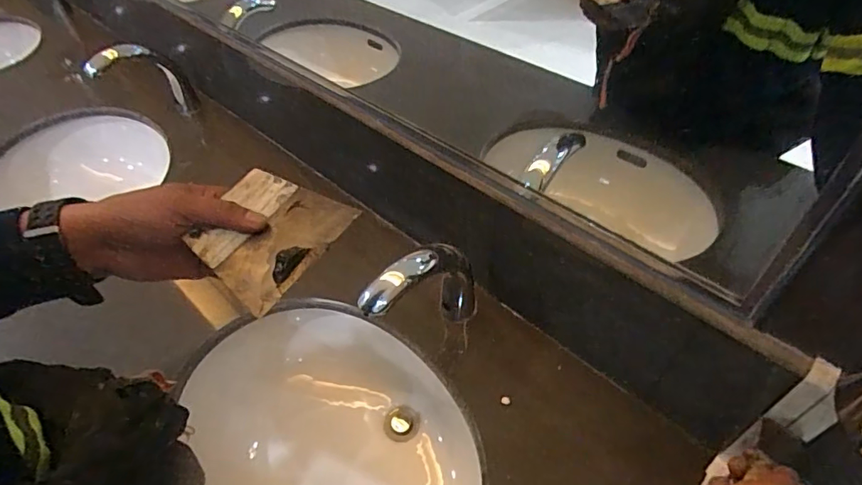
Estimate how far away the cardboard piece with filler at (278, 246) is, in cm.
37.9
